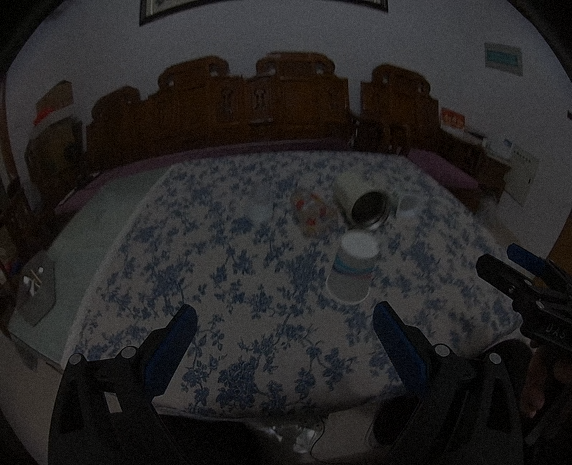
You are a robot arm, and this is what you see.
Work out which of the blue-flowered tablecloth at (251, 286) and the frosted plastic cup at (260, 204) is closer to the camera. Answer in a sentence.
It's the blue-flowered tablecloth.

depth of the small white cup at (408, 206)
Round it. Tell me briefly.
Approximately 45 cm.

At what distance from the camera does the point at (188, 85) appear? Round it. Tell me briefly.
110 cm, roughly.

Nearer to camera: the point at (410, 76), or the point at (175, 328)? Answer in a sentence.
The closer one is the point at (175, 328).

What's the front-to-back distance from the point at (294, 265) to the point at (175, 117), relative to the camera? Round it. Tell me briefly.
About 84 cm.

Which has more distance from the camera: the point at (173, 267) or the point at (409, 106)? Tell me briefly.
The point at (409, 106).

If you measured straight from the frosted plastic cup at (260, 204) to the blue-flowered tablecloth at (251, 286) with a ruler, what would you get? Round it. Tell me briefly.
Around 18 cm, point to point.

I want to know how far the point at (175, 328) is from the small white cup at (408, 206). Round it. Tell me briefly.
Just about 51 cm.

